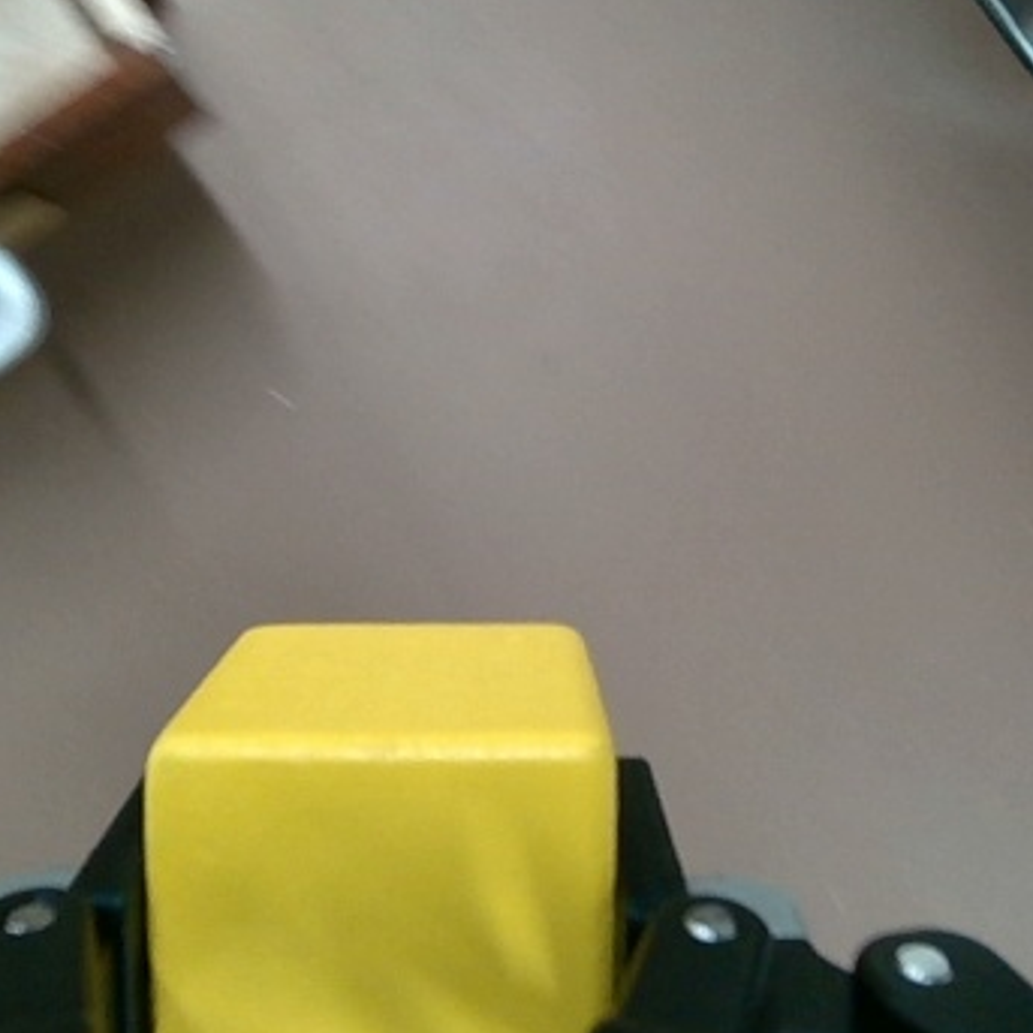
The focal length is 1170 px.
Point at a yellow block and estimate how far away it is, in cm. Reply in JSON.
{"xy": [380, 811], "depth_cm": 12.9}
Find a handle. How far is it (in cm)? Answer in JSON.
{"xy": [13, 317], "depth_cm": 36.5}
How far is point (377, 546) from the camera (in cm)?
51.8
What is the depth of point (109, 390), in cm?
51.6
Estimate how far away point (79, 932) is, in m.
0.113
